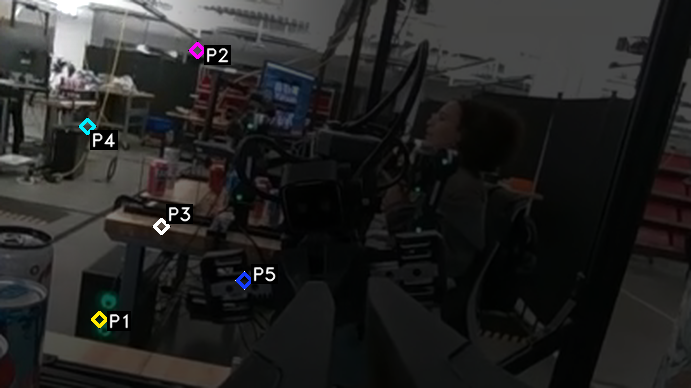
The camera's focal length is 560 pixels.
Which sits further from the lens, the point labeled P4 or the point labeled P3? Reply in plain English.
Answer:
The point labeled P4 is deeper.
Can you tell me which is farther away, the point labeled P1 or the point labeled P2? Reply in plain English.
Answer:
Farther: the point labeled P2
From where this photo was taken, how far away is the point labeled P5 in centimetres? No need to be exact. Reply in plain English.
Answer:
Close to 43 centimeters.
